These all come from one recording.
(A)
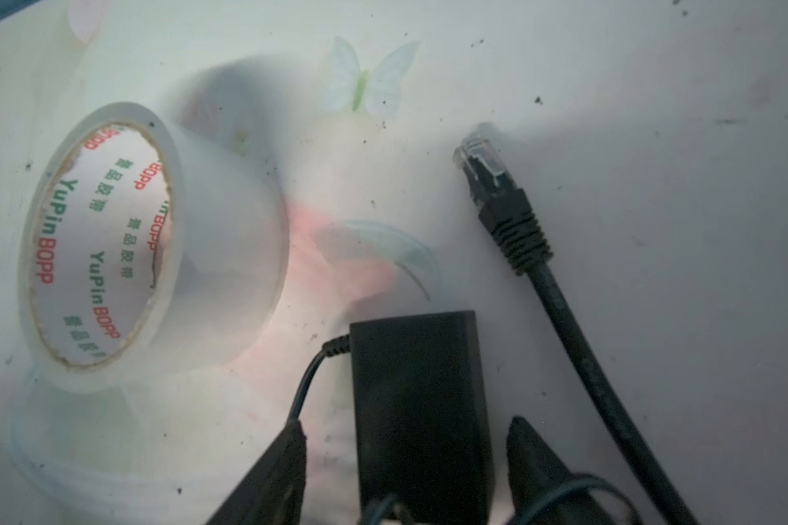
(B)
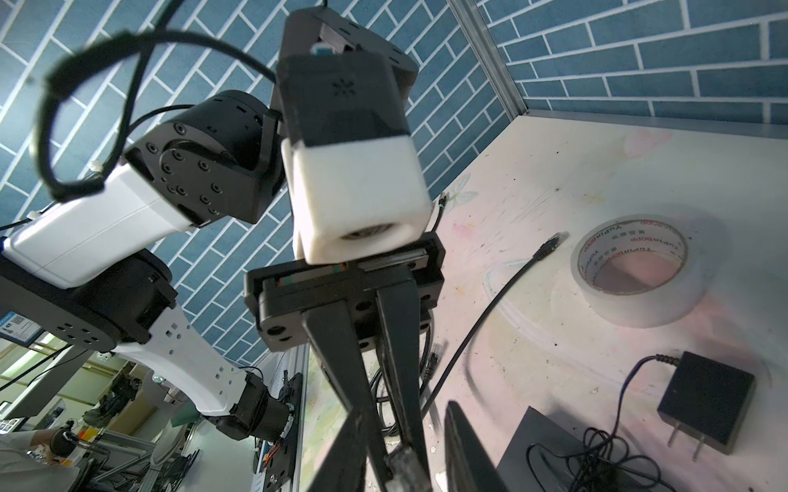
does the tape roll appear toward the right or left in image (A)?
left

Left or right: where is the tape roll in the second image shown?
right

